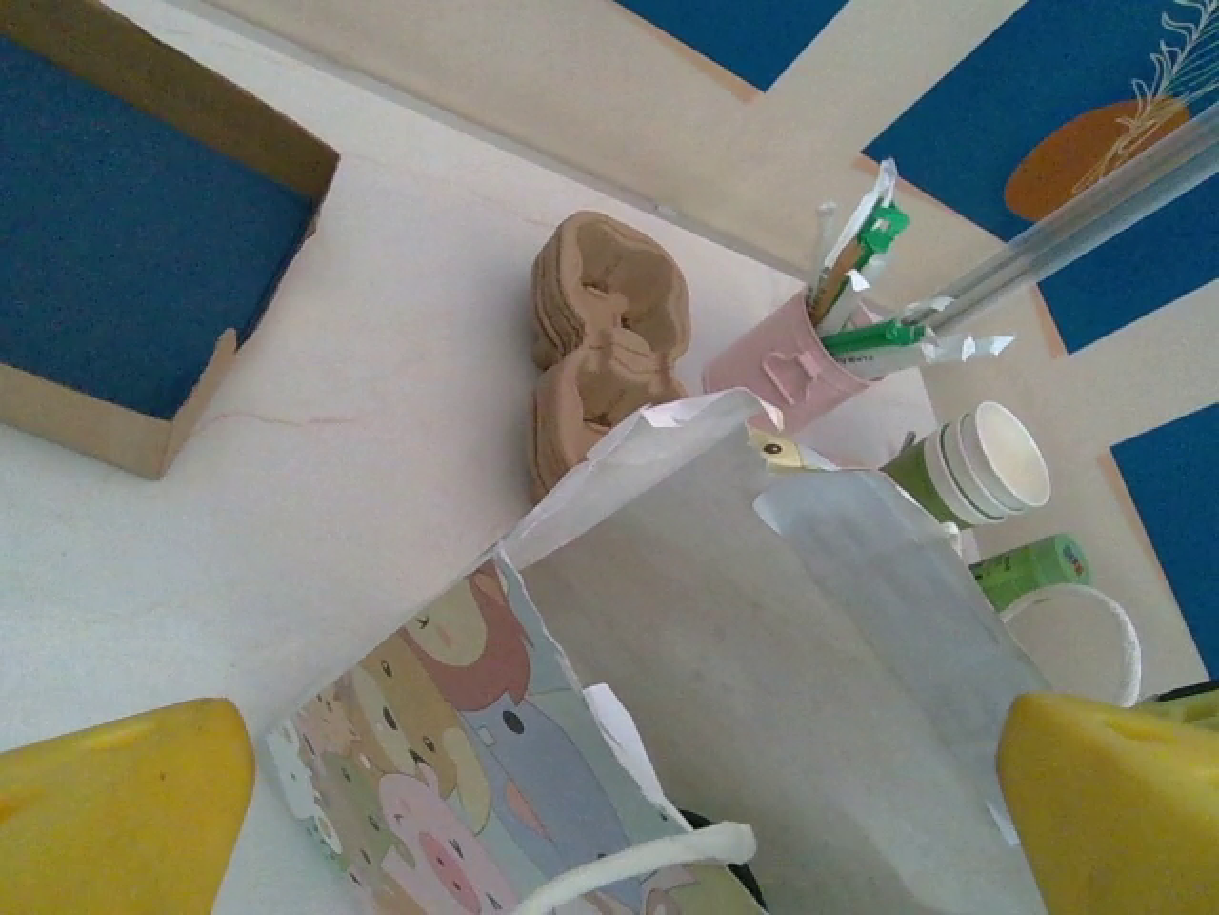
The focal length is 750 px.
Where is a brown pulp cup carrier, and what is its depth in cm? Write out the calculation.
Pixel: (612, 296)
Edges: (534, 354), (677, 357)
Apparent span = √((677 - 534)² + (357 - 354)²) = 143 px
Real span ≈ 9.6 cm
Depth = focal length × real span / apparent span = 750 × 9.6 / 143 = 50.3 cm
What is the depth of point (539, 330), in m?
0.489
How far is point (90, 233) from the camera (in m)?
0.380
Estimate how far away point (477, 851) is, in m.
0.198
